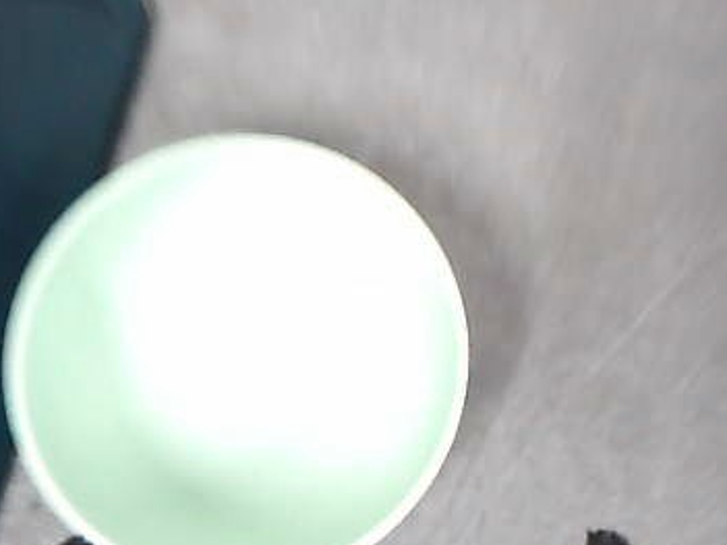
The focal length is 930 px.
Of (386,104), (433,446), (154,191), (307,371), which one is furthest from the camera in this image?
(386,104)

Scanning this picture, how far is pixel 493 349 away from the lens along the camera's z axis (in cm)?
32.6

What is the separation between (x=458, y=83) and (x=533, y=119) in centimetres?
3.0

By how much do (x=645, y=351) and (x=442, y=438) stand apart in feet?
0.311

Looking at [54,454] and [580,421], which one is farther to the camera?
[580,421]

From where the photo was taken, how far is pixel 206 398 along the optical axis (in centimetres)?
32.4

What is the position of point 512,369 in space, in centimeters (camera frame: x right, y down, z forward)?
(5.2, 3.4, 32.4)

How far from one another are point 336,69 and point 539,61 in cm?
7.4

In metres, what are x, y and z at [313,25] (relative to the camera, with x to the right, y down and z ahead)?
(-0.019, -0.091, 0.356)

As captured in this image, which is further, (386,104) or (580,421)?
(386,104)

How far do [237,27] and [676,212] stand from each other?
0.173m

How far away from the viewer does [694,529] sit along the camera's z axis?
0.309 metres

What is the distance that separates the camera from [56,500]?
264 mm

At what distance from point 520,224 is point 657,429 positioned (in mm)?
85

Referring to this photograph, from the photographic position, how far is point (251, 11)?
35.8 centimetres

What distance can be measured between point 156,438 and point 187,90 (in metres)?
0.128

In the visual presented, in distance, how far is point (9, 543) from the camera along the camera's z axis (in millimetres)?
312

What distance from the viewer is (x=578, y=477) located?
314mm

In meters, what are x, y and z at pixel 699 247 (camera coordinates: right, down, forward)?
(0.117, -0.008, 0.333)

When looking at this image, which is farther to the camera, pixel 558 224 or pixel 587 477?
pixel 558 224

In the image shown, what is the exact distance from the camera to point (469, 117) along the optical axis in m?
0.346

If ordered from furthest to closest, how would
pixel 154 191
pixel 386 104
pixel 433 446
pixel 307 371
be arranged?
pixel 386 104 > pixel 307 371 > pixel 154 191 > pixel 433 446

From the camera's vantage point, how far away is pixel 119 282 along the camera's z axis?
1.058ft
